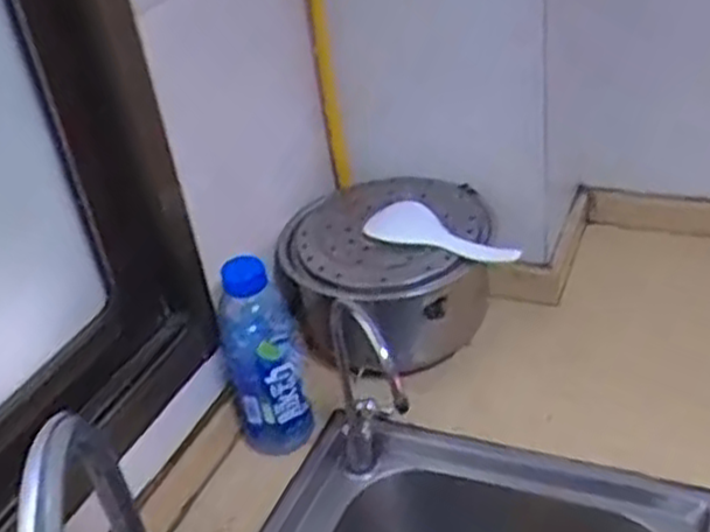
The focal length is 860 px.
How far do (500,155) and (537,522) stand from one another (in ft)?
1.25

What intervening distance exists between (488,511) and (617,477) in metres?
0.13

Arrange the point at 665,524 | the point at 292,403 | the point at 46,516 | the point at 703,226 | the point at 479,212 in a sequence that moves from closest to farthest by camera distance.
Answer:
the point at 46,516, the point at 665,524, the point at 292,403, the point at 479,212, the point at 703,226

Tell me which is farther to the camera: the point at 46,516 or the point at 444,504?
the point at 444,504

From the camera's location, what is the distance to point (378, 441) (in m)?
0.88

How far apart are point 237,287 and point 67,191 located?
167 millimetres

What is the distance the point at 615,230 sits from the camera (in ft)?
3.62

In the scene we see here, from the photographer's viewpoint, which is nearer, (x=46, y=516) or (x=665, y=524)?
(x=46, y=516)

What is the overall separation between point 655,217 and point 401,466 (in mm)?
500

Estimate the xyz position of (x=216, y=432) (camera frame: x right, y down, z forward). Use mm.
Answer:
(-140, 168, 876)

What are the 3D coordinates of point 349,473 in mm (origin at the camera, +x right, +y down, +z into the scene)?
(-5, 211, 877)

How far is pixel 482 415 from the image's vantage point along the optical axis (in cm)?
93.0

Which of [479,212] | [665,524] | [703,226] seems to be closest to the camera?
[665,524]

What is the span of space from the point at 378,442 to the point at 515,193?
33.8 cm

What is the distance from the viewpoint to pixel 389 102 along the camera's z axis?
3.127ft

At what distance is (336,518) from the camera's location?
0.88 meters

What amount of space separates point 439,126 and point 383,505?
40.7 cm

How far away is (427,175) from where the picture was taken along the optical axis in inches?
40.36

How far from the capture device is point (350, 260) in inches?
35.28

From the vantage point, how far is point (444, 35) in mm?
820

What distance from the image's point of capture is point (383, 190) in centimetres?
98.4

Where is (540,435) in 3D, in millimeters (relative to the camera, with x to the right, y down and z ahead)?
(200, 184, 922)

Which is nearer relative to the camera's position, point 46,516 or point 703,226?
point 46,516
